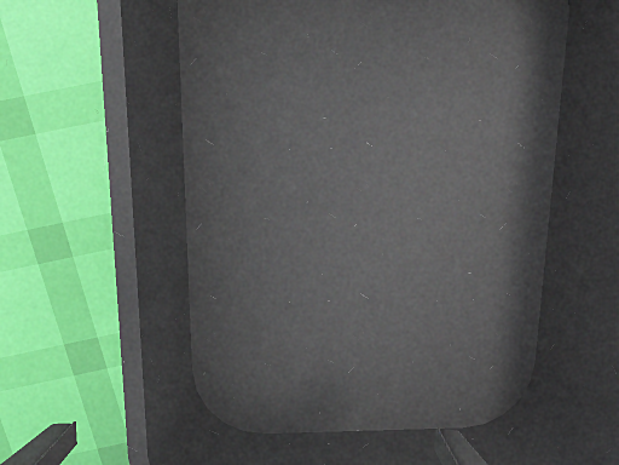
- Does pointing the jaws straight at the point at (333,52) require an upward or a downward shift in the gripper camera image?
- Going by the hand-eye camera, the hand must shift toward the point at (333,52) up.
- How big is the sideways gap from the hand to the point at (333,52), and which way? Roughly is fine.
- The left-right offset of the point at (333,52) with respect to the end effector is 3 cm right.
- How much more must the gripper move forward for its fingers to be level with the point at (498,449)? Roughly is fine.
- Along the gripper's pointing direction, the point at (498,449) lies ahead of the fingertips by 6 cm.
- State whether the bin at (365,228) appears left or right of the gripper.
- Relative to the gripper, the bin is on the right.
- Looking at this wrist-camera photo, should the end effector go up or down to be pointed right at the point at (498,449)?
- To aim directly at the point at (498,449), the end effector must shift, in its own camera frame, down.
